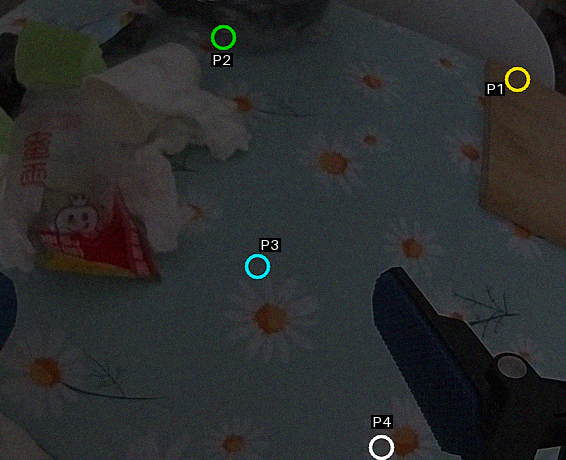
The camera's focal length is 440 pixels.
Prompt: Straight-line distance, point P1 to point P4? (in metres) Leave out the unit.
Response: 0.467

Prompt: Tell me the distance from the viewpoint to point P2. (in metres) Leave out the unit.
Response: 0.418

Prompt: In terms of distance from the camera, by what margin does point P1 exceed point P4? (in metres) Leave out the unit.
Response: 0.229

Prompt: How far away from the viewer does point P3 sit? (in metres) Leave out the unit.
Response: 0.327

